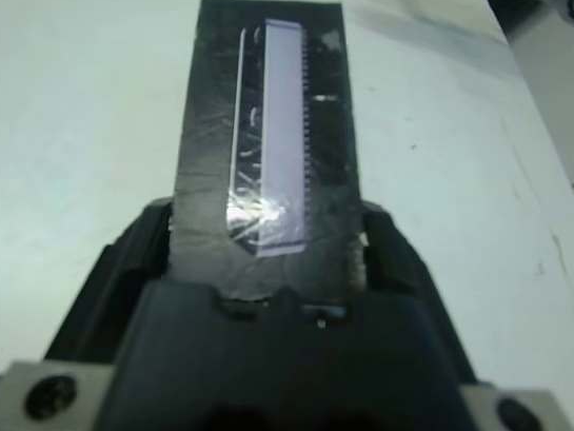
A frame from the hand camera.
In this picture, how far from the camera is the spot at pixel <110, 32> in cm? Answer: about 16.3cm
Length of the straight line joining the spot at pixel <570, 18> and the spot at pixel <462, 30> in cm? Answer: about 8.7cm
The spot at pixel <489, 191> and the spot at pixel <93, 11>: which one is nearer to the camera? Answer: the spot at pixel <93, 11>
What's the distance between the spot at pixel <210, 122> and the spot at pixel <93, 11> in cm? Answer: about 13.1cm
From where the camera stands, is the spot at pixel <210, 122> or the spot at pixel <462, 30> closer? Answer: the spot at pixel <210, 122>
